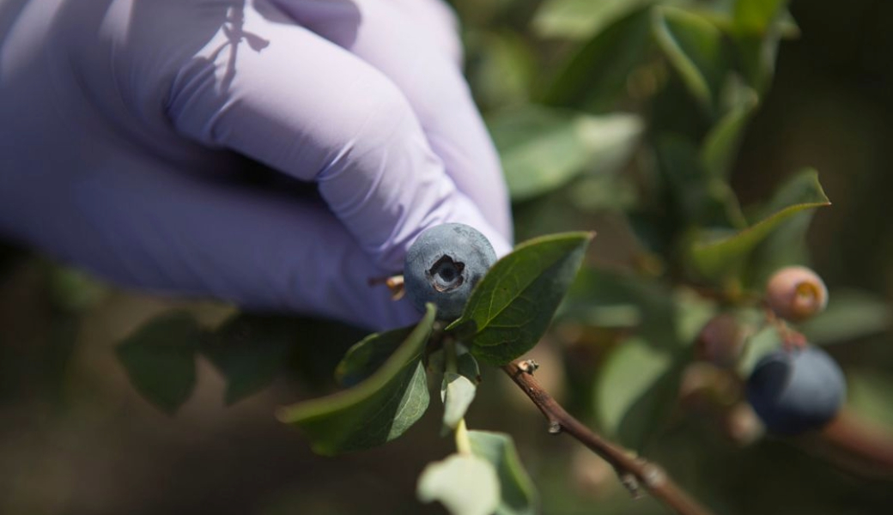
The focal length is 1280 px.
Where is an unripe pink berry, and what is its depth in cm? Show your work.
Location: (796, 293)
Edges: (766, 289), (827, 297)
Size in pixels = √((827 − 766)² + (297 − 289)²) = 62 px
Real size ≈ 1.1 cm
Distance from the camera = focal length × real size ÷ size in pixels = 1280 × 1.1 ÷ 62 = 22.7 cm
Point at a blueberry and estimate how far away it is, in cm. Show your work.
Location: (446, 267)
Edges: (416, 307), (474, 228)
Size in pixels = √((474 − 416)² + (307 − 228)²) = 98 px
Real size ≈ 1.5 cm
Distance from the camera = focal length × real size ÷ size in pixels = 1280 × 1.5 ÷ 98 = 19.6 cm
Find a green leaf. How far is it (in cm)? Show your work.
Location: (370, 402)
Edges: (311, 444), (432, 326)
Size in pixels = √((432 − 311)² + (444 − 326)²) = 169 px
Real size ≈ 2.5 cm
Distance from the camera = focal length × real size ÷ size in pixels = 1280 × 2.5 ÷ 169 = 18.9 cm
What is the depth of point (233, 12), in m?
0.210
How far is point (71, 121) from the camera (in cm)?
23.1
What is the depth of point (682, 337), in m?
0.250
